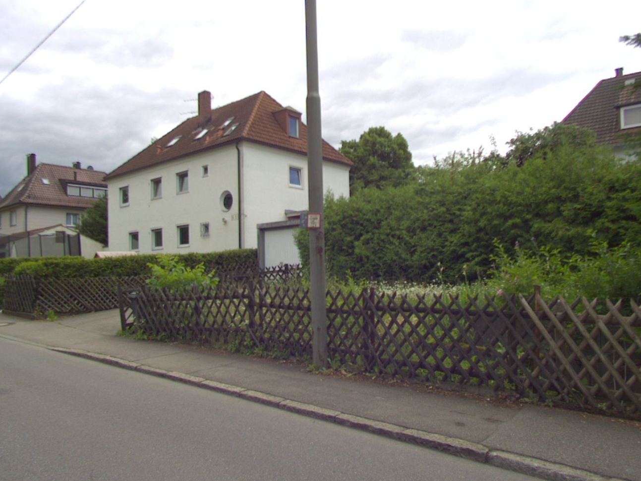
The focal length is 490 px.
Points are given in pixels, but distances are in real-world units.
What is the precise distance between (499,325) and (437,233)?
5.14 metres

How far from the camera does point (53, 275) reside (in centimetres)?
1437

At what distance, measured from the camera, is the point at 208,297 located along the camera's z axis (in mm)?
8432

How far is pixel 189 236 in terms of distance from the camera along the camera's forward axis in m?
28.8

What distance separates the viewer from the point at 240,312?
29.8 ft

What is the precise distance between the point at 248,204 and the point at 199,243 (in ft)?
12.5

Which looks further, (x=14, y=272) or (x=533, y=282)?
(x=14, y=272)

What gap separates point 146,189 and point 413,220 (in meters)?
22.0

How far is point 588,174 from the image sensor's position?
8.83 metres

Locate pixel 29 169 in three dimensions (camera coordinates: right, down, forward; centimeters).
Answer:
(-2739, -643, 4603)

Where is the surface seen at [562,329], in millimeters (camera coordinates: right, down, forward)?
(2695, 966, 5541)

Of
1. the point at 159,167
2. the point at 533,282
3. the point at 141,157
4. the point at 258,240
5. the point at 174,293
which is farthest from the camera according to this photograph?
the point at 141,157

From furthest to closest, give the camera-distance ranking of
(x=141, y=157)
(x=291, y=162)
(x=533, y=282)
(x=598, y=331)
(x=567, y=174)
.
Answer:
(x=141, y=157)
(x=291, y=162)
(x=567, y=174)
(x=533, y=282)
(x=598, y=331)

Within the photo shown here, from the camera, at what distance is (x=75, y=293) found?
14442 millimetres

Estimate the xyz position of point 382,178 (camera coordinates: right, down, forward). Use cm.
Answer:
(616, -602, 4973)

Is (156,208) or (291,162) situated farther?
(156,208)

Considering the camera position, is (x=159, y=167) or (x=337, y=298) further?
(x=159, y=167)

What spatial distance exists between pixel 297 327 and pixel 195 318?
102 inches

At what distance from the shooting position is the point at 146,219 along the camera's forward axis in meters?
28.8

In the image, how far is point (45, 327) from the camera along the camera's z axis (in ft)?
41.3

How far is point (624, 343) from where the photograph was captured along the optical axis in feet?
17.1

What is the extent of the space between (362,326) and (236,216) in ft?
58.9

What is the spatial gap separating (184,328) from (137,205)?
22630 mm
